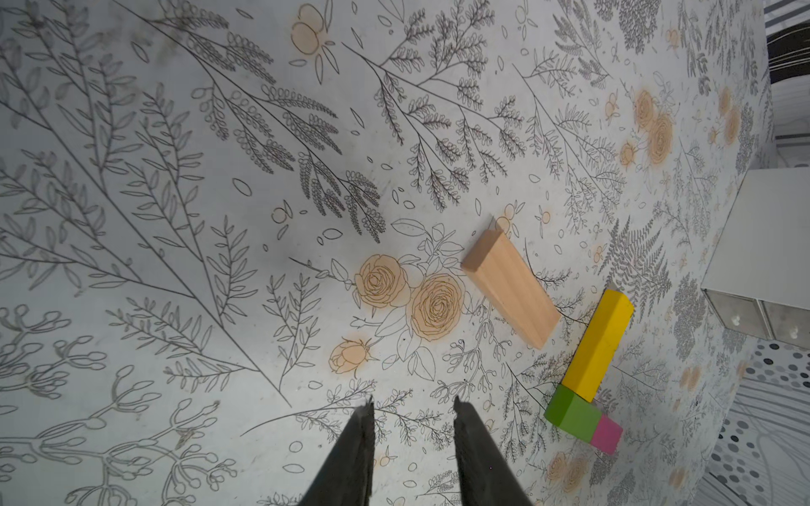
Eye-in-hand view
the tan block real width - 33mm
